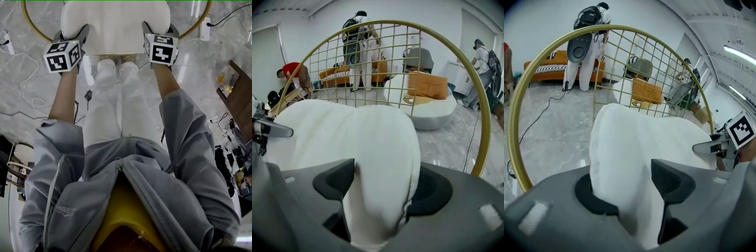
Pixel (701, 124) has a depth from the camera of 2.28 m.
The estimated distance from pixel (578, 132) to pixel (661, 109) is 1.07 m.
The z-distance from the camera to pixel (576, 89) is 1.10 m.
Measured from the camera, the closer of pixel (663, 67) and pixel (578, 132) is pixel (578, 132).
